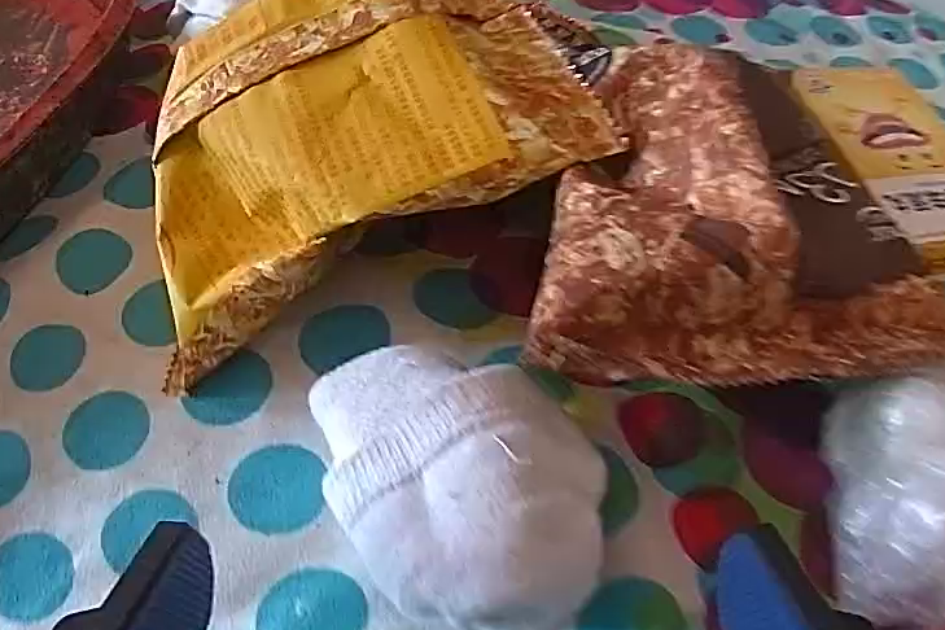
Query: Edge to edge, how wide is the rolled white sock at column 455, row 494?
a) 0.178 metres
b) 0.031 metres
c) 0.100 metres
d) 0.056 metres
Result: d
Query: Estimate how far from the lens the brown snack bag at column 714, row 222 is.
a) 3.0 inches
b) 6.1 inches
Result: b
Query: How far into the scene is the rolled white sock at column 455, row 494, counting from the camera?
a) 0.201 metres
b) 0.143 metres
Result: b
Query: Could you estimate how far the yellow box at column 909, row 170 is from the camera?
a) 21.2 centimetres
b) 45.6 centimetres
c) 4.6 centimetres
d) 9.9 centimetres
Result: a
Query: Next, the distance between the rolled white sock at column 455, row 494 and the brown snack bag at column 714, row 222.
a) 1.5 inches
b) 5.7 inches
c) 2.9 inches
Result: c
